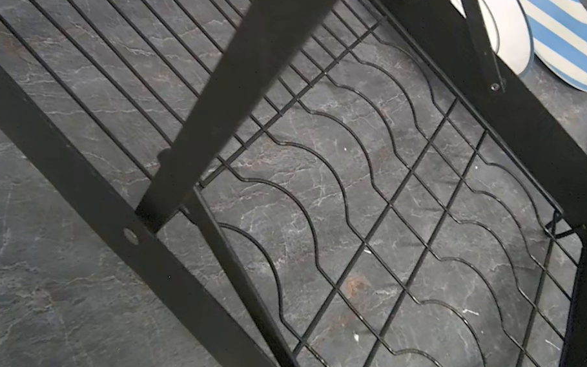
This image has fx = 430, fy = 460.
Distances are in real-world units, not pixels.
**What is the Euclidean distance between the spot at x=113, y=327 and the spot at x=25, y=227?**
That's roughly 61 millimeters.

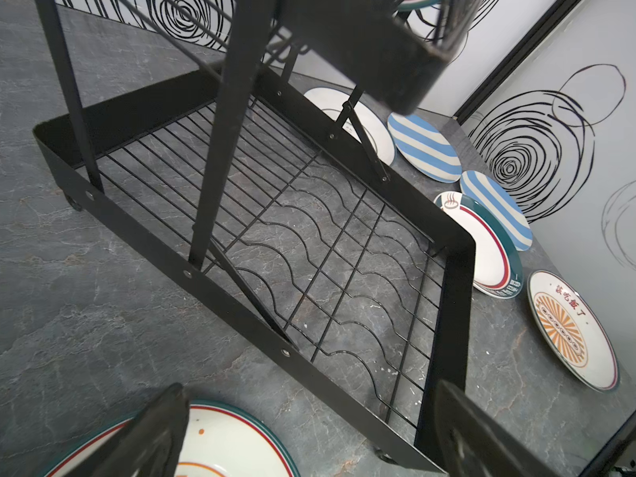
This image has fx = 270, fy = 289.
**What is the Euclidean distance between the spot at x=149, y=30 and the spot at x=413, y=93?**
That's roughly 531 millimeters.

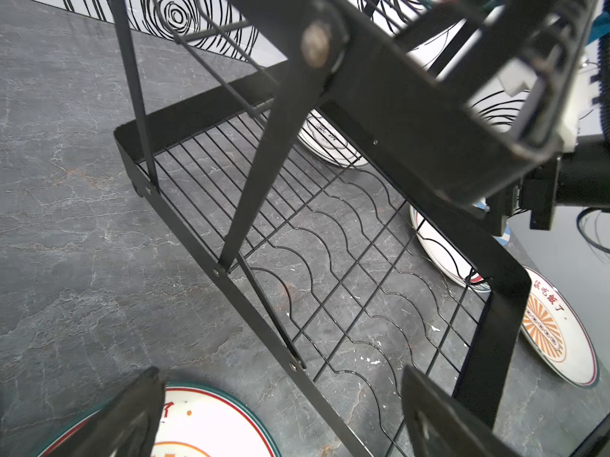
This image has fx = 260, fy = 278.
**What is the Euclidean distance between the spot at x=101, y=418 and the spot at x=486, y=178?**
That's roughly 112 millimeters.

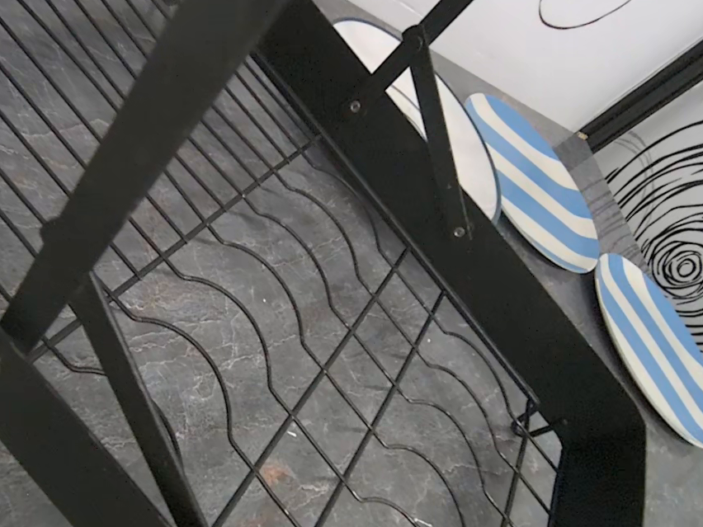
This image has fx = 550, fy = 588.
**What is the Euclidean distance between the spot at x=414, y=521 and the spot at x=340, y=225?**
That's roughly 162 millimeters.

